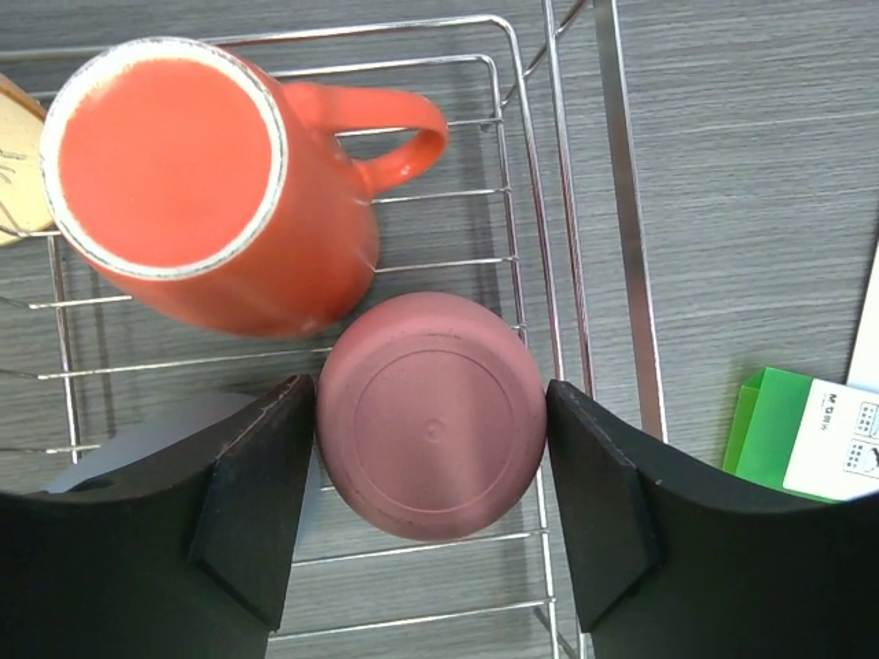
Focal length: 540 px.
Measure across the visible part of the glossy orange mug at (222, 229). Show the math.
Actual size ≈ 6.7 cm
Edges: (199, 324), (261, 71)
Apparent size = √((261 − 199)² + (324 − 71)²) = 260 px
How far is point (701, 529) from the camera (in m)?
0.060
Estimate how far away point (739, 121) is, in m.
0.260
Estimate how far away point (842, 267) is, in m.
0.263
